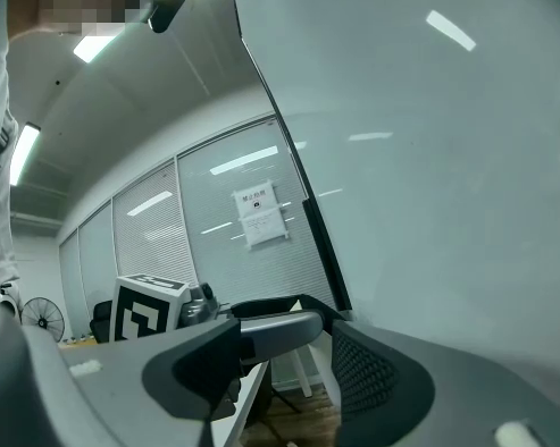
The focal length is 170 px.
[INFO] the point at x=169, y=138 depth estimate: 1.63 metres.
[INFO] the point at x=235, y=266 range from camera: 1.28 metres.
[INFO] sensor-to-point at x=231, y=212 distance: 1.36 metres.
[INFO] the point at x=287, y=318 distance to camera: 0.13 metres.
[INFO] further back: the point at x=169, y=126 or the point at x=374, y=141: The point at x=169, y=126.
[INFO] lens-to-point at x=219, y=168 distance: 1.45 metres.
